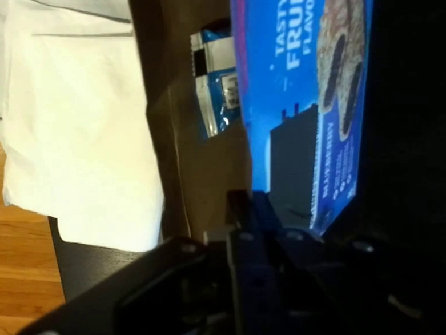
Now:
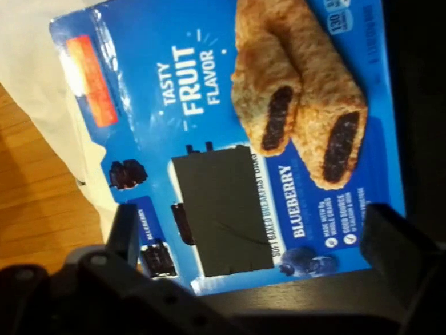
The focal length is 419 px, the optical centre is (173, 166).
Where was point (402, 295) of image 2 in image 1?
on the gripper
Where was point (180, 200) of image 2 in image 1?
moved
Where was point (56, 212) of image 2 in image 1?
out of view
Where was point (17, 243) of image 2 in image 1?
out of view
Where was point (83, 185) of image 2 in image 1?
out of view
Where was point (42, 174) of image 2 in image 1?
out of view
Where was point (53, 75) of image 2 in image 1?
out of view
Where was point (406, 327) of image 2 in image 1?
on the gripper
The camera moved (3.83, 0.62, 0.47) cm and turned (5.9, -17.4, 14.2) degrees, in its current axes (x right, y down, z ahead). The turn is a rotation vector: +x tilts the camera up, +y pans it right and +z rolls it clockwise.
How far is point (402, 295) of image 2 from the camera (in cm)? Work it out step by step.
Same point in image 1: it moves with the camera, so can't triangulate
Estimated depth: about 13.3 cm
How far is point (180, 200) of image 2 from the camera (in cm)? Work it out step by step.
Same point in image 1: it moved, so can't triangulate
Estimated depth: about 28.9 cm
